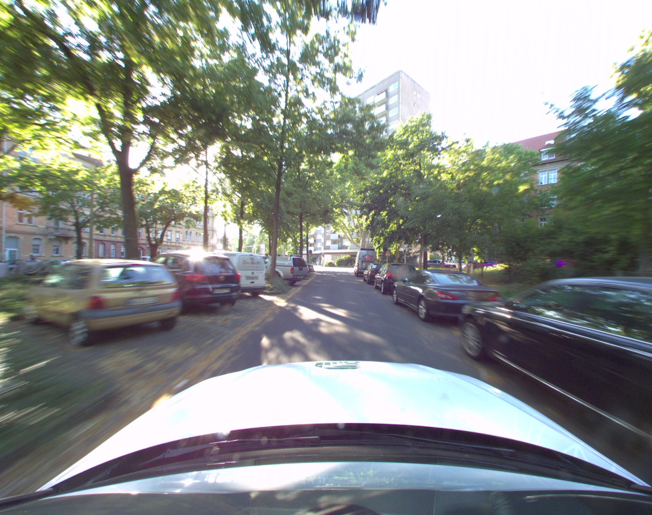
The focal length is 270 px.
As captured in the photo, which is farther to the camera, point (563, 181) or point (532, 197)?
point (532, 197)

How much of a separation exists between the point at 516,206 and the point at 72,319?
579 inches

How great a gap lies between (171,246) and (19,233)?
2923cm

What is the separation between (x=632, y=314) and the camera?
6.95ft

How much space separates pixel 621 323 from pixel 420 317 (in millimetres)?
4816

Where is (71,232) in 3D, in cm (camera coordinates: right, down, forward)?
(-3432, -327, 3773)

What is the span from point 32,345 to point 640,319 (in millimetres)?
6293

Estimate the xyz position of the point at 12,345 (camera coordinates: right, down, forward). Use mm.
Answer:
(-3227, 899, 2896)

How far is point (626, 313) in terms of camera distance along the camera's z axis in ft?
7.10

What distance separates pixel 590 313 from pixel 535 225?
1234 cm

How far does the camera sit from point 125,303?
4747 millimetres

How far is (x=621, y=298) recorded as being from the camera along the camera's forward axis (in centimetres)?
225

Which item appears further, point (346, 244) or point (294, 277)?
point (346, 244)

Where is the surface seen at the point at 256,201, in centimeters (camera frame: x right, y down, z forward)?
(-470, -374, 1869)

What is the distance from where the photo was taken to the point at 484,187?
1189 centimetres

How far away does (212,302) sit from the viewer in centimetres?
785

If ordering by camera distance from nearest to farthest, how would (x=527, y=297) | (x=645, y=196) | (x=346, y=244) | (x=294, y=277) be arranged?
1. (x=527, y=297)
2. (x=645, y=196)
3. (x=294, y=277)
4. (x=346, y=244)

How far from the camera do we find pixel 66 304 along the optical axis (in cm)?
500

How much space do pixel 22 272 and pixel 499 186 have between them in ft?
97.1

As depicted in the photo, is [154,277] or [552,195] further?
[552,195]

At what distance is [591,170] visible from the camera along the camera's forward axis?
6.18 m

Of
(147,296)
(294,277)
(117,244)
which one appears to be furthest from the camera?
(117,244)

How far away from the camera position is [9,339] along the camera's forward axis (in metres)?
3.50
